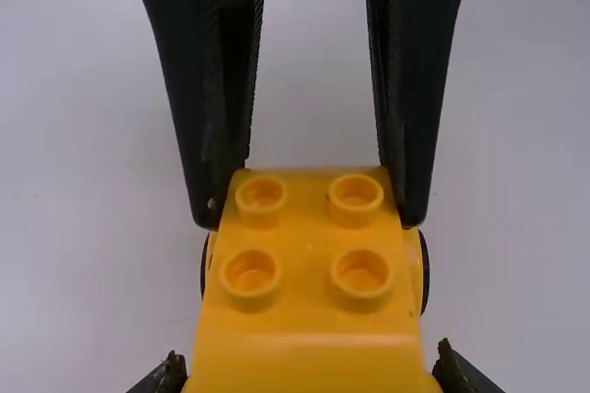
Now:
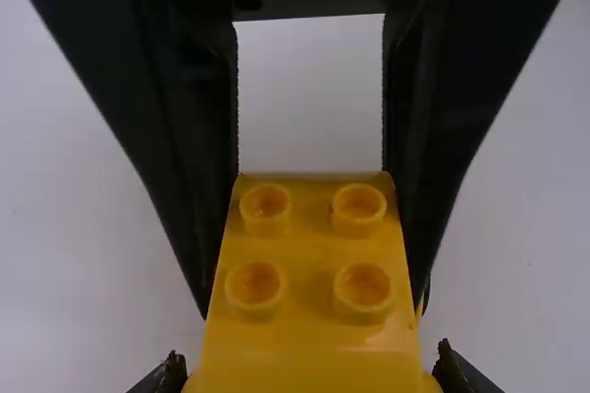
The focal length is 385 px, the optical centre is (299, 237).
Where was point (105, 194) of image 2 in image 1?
[121, 181]
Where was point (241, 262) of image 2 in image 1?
moved
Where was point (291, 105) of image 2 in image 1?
[304, 98]
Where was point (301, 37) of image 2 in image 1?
[315, 32]
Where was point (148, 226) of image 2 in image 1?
[164, 213]
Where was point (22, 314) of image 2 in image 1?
[40, 296]
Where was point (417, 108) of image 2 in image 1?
moved
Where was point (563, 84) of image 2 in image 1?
[576, 83]
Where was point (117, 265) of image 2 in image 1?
[133, 251]
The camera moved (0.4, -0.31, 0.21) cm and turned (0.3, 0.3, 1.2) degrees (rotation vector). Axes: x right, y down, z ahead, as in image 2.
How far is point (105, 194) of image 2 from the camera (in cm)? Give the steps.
Match in image 1: (121, 181)
Lens distortion: small
With the camera's turn undone = (121, 181) rotated by (-0.3, -0.3, -1.2) degrees = (118, 187)
Disparity in x = 118 - 105 = 13 px
Pixels from centre = 118 - 299 = -181 px
Depth = (focal length · move right - pixels from centre · move ahead) / disparity = (385 · 0.4 - (-181) · 0.21) / 13 = (154 - (-38.01)) / 13 = 192.01 / 13 = 14.8 cm
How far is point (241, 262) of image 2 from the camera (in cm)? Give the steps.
Match in image 1: it moved, so can't triangulate
Depth ≈ 6.7 cm
